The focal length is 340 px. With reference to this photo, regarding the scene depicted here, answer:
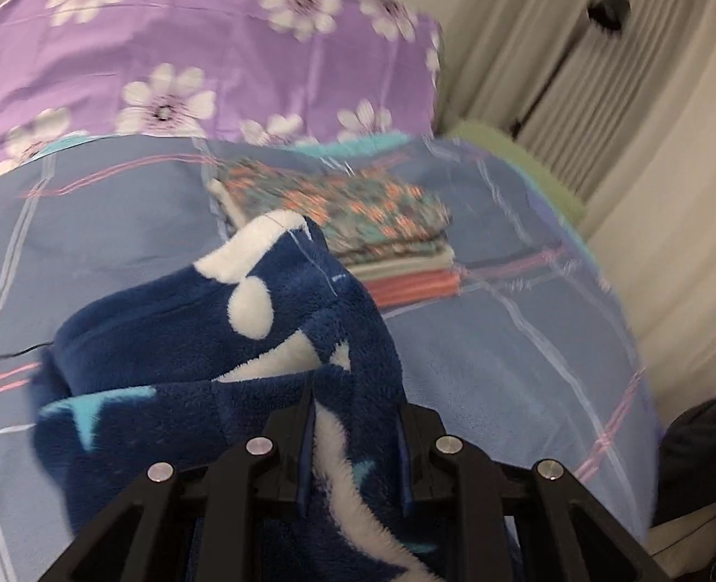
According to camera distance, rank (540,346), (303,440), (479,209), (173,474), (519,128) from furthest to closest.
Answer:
(519,128)
(479,209)
(540,346)
(303,440)
(173,474)

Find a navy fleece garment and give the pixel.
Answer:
(230, 356)

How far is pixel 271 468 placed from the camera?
0.234ft

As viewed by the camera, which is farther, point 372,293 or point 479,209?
point 479,209

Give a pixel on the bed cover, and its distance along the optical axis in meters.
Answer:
(104, 225), 0.339 meters

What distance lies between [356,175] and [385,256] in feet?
0.506

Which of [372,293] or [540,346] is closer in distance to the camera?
[372,293]

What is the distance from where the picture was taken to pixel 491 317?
0.411 meters

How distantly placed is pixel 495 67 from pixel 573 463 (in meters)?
1.367

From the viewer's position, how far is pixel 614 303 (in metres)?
0.627

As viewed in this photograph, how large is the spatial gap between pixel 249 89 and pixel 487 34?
1.027 metres

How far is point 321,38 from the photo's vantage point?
0.754 metres

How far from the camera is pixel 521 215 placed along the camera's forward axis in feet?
2.390

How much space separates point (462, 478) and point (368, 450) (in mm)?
36

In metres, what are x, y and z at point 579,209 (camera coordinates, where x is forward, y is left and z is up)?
(0.856, -0.683, 0.255)

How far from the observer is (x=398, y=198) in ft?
1.271

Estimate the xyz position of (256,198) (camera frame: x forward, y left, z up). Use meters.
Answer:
(0.333, 0.105, 0.097)

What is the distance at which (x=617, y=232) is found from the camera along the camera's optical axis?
850mm

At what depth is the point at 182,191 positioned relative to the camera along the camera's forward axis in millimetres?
415

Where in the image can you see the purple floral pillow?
[196,51]
